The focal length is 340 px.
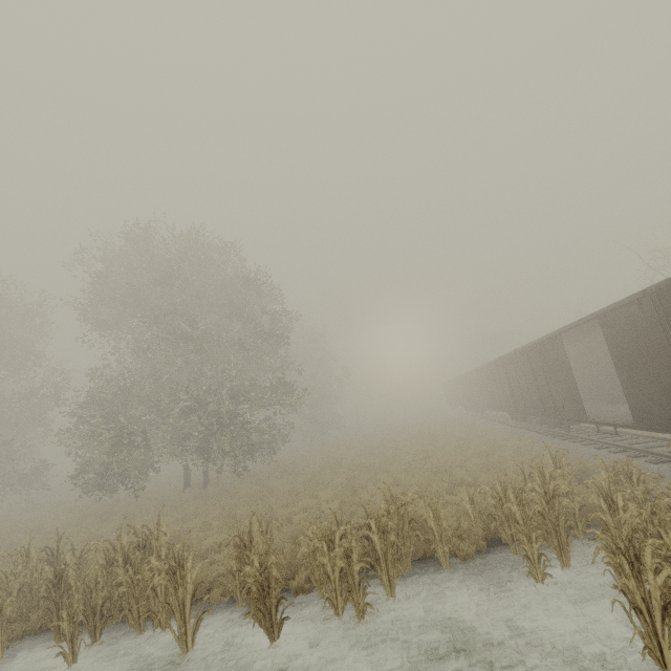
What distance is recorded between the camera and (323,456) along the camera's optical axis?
26.2m

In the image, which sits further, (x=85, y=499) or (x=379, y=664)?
(x=85, y=499)

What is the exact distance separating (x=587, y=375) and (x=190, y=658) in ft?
68.0

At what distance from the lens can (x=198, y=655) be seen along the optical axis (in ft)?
20.5

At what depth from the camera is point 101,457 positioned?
20656mm

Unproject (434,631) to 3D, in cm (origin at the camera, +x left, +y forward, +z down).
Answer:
(-173, 586, 517)

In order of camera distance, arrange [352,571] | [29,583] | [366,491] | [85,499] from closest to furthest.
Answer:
[352,571]
[29,583]
[366,491]
[85,499]

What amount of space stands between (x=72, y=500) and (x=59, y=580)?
85.6 ft

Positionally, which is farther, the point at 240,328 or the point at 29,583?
the point at 240,328

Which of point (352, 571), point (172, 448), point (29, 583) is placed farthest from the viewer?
point (172, 448)

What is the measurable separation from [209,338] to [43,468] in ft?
63.7

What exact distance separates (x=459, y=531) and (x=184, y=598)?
21.3 ft

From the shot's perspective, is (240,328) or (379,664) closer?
(379,664)

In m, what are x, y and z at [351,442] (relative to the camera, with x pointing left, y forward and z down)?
(-1.57, 32.44, 10.39)

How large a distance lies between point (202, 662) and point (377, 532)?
3.88m

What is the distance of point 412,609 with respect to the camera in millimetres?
6508

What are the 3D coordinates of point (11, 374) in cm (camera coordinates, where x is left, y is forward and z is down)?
(2217, 2292, 269)

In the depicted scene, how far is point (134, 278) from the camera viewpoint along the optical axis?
808 inches

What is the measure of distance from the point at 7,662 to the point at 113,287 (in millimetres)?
16713

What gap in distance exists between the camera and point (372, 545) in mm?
7066

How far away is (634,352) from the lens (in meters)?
9.38
